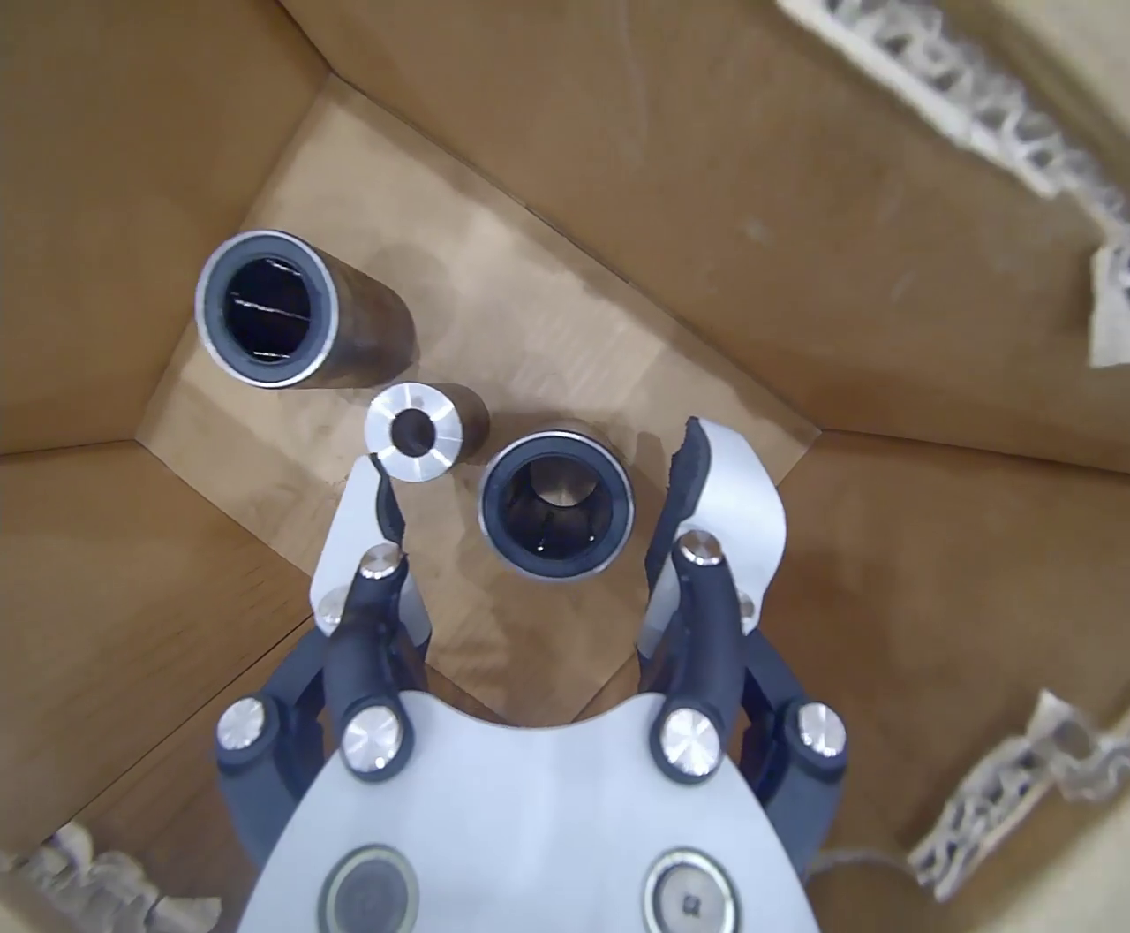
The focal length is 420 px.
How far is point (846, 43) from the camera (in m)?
0.04
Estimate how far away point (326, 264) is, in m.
0.13
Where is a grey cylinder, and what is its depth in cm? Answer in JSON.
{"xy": [284, 315], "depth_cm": 16.1}
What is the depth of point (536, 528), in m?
0.16
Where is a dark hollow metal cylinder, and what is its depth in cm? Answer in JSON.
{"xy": [554, 496], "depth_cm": 20.4}
